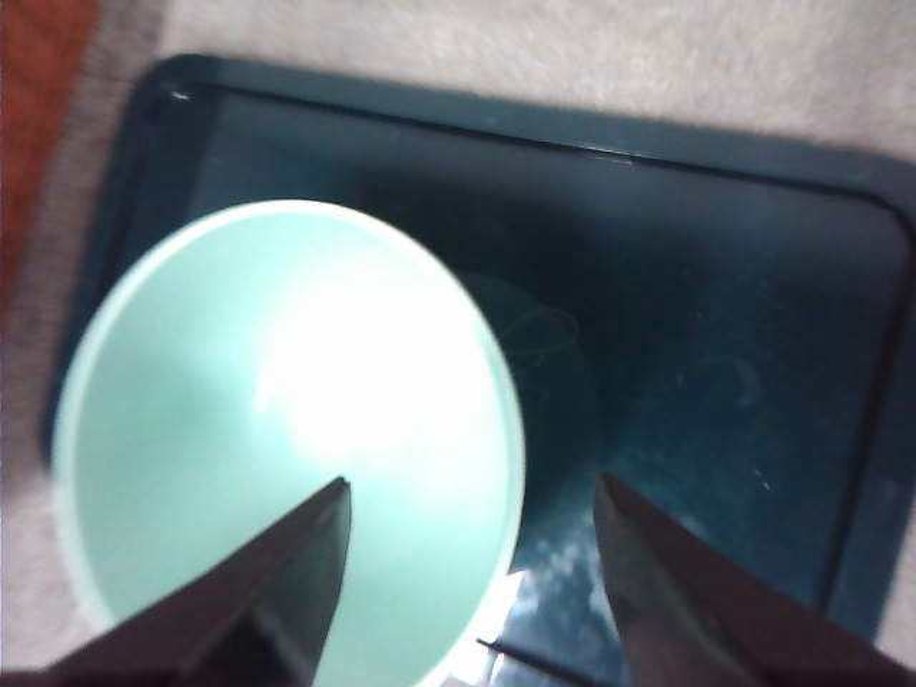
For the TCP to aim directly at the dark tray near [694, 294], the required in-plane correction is 6.0 centimeters to the right and 2.1 centimeters up.
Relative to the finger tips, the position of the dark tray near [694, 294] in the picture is higher.
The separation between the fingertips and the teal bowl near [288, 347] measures 10.1 centimeters.
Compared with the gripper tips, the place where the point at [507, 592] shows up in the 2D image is lower.
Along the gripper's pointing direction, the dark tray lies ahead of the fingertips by 6.3 centimeters.
